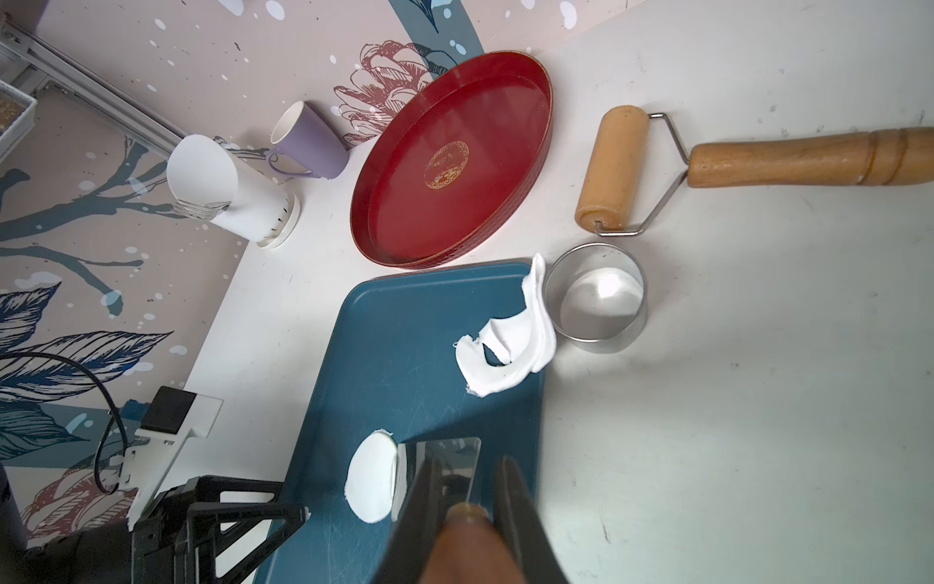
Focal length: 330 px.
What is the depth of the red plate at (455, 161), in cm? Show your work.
True size ≈ 29.8 cm
Edges: (374, 261), (538, 62)
Size in pixels = √((538 - 374)² + (261 - 62)²) = 258 px
Depth = focal length × true size / size in pixels = 330 × 29.8 / 258 = 38.1 cm
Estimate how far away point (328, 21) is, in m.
0.45
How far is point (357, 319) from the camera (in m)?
0.40
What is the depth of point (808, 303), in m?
0.19
